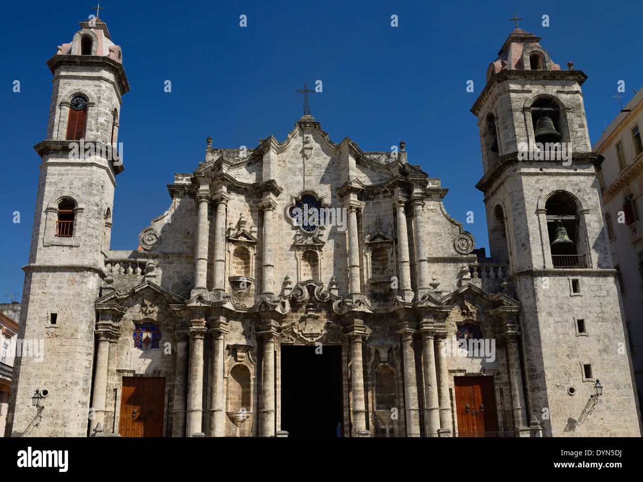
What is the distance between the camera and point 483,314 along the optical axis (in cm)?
2426

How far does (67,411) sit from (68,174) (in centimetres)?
904

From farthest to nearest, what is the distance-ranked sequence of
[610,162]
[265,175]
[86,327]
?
[610,162] → [265,175] → [86,327]

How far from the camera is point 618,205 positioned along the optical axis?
108 feet

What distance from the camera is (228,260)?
2464 cm

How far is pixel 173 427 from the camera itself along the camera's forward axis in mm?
21795

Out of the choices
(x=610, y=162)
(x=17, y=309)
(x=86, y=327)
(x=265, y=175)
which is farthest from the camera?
(x=17, y=309)

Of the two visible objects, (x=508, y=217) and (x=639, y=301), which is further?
(x=639, y=301)

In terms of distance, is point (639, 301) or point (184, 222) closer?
point (184, 222)

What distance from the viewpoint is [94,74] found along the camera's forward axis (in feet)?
83.0

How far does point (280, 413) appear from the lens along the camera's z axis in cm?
2517

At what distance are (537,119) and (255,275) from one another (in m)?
14.2

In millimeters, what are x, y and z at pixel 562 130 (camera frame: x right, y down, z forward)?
(10253, -4714, 26050)

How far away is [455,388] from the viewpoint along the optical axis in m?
23.6

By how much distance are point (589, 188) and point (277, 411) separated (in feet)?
50.5

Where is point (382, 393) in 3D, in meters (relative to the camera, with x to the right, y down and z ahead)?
(2.34, 5.88, 23.59)

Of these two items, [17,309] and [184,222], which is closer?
[184,222]

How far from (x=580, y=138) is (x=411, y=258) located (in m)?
8.79

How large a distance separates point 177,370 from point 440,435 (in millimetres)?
9690

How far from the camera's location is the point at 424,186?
25639mm

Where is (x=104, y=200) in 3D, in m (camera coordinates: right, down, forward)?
(-8.56, -1.61, 24.11)

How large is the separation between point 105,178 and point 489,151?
17.0 meters

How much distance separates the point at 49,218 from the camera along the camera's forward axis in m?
23.2
